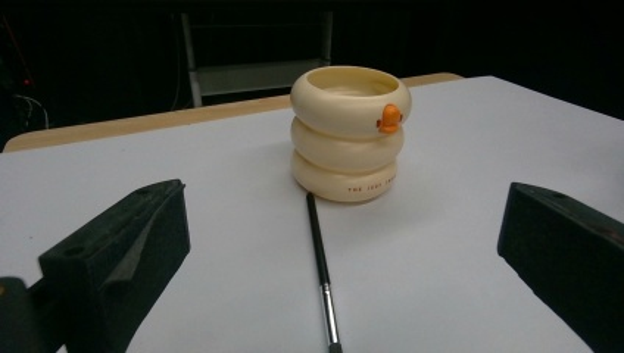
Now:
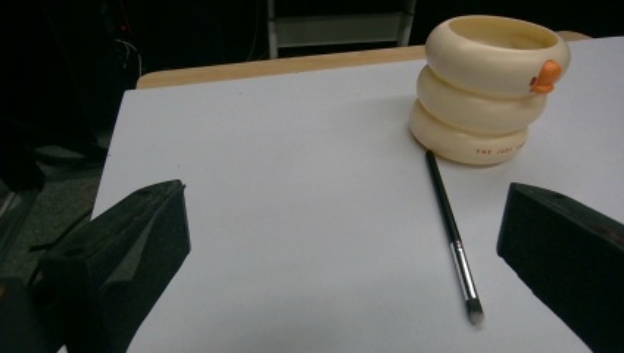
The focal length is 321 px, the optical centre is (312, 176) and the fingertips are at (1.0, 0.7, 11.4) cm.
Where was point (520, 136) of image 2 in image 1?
[387, 171]
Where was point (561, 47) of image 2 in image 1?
[401, 92]
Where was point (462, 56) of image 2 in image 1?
[318, 105]
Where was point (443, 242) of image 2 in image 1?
[314, 285]
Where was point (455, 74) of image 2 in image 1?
[315, 121]
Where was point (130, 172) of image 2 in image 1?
out of view
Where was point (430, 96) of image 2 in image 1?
[301, 142]
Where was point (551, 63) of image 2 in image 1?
[391, 107]
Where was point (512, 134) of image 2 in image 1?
[379, 171]
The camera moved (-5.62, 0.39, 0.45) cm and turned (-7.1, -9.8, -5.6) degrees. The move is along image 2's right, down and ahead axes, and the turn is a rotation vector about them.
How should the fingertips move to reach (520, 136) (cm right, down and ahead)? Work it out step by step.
Same point in image 1: (387, 171)
Lens distortion: small
With the camera's turn undone = (387, 171) rotated by (7.1, 9.8, 5.6) degrees = (451, 140)
Disparity in x = 451 - 520 = -69 px
Pixels from centre = 451 - 312 = 139 px
Depth = (focal length * move right - pixels from centre * move ahead) / disparity = (321 * (-5.62) - 139 * 0.45) / (-69) = (-1804.02 - 62.55) / (-69) = -1866.57 / (-69) = 27.1 cm
Right of the camera ≈ 17.8 cm
Down from the camera ≈ -3.5 cm
From the fingertips = (right, down, depth) - fingertips = (17.8, -3.5, 27.1) - (1.0, 0.7, 11.4) = (16.8, -4.2, 15.7) cm
If I closed now, would that point be between the fingertips? no
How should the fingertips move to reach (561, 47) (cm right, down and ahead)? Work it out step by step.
Same point in image 1: (401, 92)
Lens distortion: small
With the camera's turn undone = (401, 92) rotated by (7.1, 9.8, 5.6) degrees = (480, 53)
Disparity in x = 480 - 561 = -81 px
Pixels from centre = 480 - 312 = 168 px
Depth = (focal length * move right - pixels from centre * move ahead) / disparity = (321 * (-5.62) - 168 * 0.45) / (-81) = (-1804.02 - 75.6) / (-81) = -1879.62 / (-81) = 23.2 cm
Right of the camera ≈ 18.2 cm
Down from the camera ≈ -9.5 cm
From the fingertips = (right, down, depth) - fingertips = (18.2, -9.5, 23.2) - (1.0, 0.7, 11.4) = (17.2, -10.2, 11.8) cm
If I closed now, would that point be between the fingertips? no
